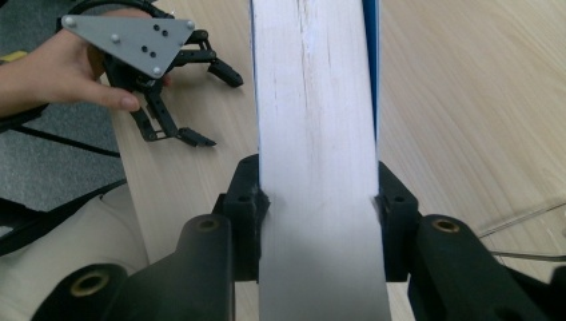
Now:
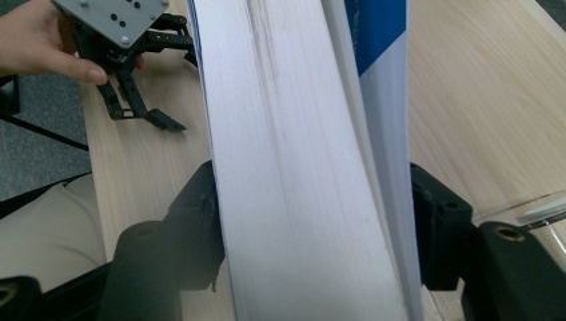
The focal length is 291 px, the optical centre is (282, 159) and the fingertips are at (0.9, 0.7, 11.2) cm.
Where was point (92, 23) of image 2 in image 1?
[125, 58]
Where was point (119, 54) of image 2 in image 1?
[148, 79]
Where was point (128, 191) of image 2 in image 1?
[165, 207]
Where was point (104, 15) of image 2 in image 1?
[136, 48]
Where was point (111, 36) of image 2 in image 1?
[143, 69]
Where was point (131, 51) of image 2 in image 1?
[161, 77]
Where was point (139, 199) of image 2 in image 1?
[175, 211]
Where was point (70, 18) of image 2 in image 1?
[100, 51]
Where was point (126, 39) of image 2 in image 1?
[158, 70]
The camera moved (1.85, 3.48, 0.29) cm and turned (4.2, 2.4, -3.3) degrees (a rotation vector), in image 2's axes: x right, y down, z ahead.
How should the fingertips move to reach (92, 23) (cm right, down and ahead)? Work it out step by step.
In image 1: (125, 58)
Lens distortion: small
Without the rotation = (125, 58) rotated by (-4.2, -2.4, 3.3) degrees = (118, 70)
Parallax in y = 70 - 23 = 47 px
Pixels from centre = 70 - 159 = -89 px
Depth = (focal length * move down - pixels from centre * move ahead) / parallax = (291 * 3.48 - (-89) * 0.29) / 47 = (1012.68 - (-25.81)) / 47 = 1038.49 / 47 = 22.1 cm
Right of the camera ≈ -14.6 cm
Down from the camera ≈ -10.5 cm
From the fingertips = (right, down, depth) - fingertips = (-14.6, -10.5, 22.1) - (0.9, 0.7, 11.2) = (-15.5, -11.2, 10.9) cm
Is that point where the fingertips would close? no
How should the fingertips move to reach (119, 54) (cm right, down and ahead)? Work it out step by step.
In image 1: (148, 79)
Lens distortion: small
Without the rotation = (148, 79) rotated by (-4.2, -2.4, 3.3) degrees = (140, 92)
Parallax in y = 92 - 54 = 38 px
Pixels from centre = 92 - 159 = -67 px
Depth = (focal length * move down - pixels from centre * move ahead) / parallax = (291 * 3.48 - (-67) * 0.29) / 38 = (1012.68 - (-19.43)) / 38 = 1032.11 / 38 = 27.2 cm
Right of the camera ≈ -15.4 cm
Down from the camera ≈ -9.9 cm
From the fingertips = (right, down, depth) - fingertips = (-15.4, -9.9, 27.2) - (0.9, 0.7, 11.2) = (-16.3, -10.6, 16.0) cm
Is that point where the fingertips would close? no
